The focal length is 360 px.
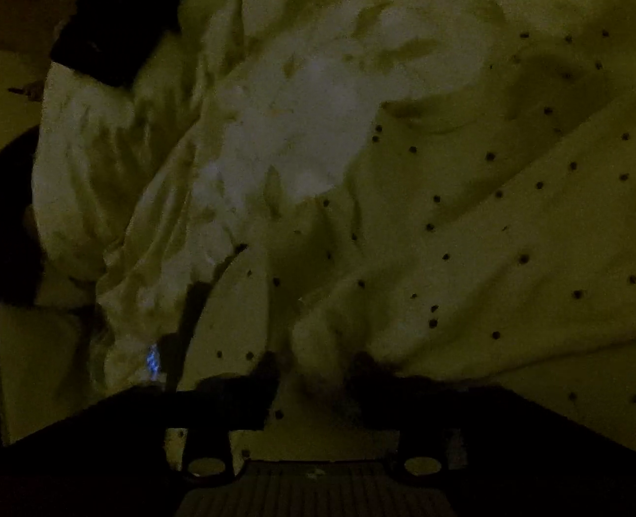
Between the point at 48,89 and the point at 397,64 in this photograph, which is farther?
the point at 48,89

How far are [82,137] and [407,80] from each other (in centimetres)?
44.1

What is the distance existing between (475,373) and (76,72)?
1.937 ft

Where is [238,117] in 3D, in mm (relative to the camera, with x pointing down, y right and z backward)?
(-144, -79, -354)

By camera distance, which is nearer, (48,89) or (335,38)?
(335,38)

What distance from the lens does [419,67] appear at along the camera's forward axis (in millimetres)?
214

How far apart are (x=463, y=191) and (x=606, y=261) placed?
0.295 ft

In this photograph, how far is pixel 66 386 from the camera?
0.84 m

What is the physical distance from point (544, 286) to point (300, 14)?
12.37 inches

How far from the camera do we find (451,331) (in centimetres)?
18.6

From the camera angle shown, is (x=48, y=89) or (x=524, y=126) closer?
(x=524, y=126)

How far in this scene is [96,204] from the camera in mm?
472

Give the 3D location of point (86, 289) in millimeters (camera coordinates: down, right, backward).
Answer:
(84, -699, -966)

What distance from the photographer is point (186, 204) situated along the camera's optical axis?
43.7cm

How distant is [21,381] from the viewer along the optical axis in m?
0.75

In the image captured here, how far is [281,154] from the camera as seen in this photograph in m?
0.30

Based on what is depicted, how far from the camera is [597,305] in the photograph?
13.8 cm

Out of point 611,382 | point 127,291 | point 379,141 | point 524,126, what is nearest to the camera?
point 611,382

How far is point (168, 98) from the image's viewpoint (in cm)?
39.8

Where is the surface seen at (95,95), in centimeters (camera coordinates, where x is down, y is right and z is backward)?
(-22.7, -30.0, -40.4)

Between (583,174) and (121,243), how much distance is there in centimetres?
57.0

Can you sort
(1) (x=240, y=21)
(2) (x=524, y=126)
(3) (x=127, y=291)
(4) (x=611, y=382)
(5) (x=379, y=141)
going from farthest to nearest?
1. (3) (x=127, y=291)
2. (1) (x=240, y=21)
3. (5) (x=379, y=141)
4. (2) (x=524, y=126)
5. (4) (x=611, y=382)

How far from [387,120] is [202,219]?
10.27 inches
